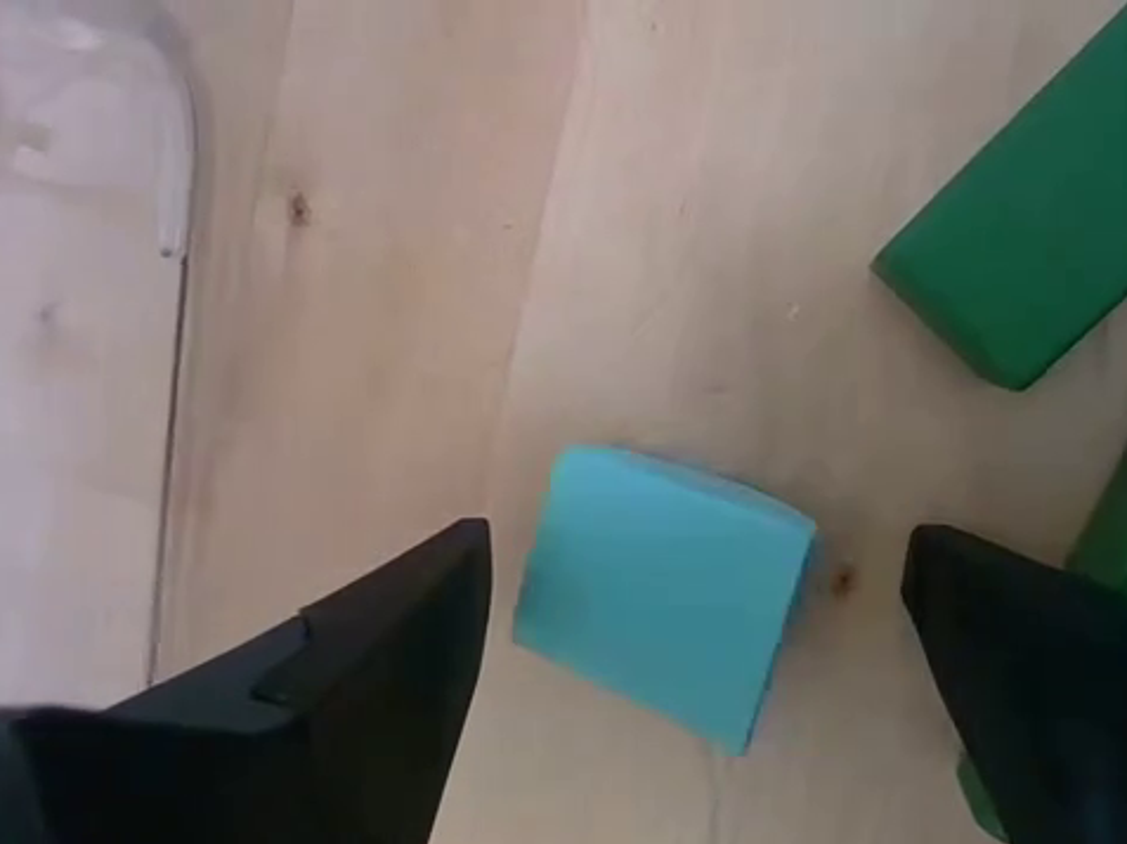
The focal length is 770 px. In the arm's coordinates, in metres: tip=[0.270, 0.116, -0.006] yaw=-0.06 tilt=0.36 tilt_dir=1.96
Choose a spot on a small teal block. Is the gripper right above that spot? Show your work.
Small teal block: at (665, 592)
Where the gripper would land: (707, 567)
Error right in the picture: about -0.005 m
Error up in the picture: about 0.000 m
Picture right, in the arm's axes = (cos(yaw), sin(yaw)) = (cos(-0.06), sin(-0.06)) = (0.998, -0.060)
Picture up, in the arm's axes = (-sin(yaw), cos(yaw)) = (0.060, 0.998)
Move = error right * picture right + error up * picture up = -0.005 * (0.998, -0.060) + 0.000 * (0.060, 0.998) = (-0.005, 0.000) m
New position = tip + move = (0.270, 0.116) + (-0.005, 0.000) = (0.265, 0.116) m
Length of the move = sqrt((-0.005)^2 + 0.000^2) = 0.005 m
Lined up (within 0.02 m)? 0.005 < 0.02, so yes
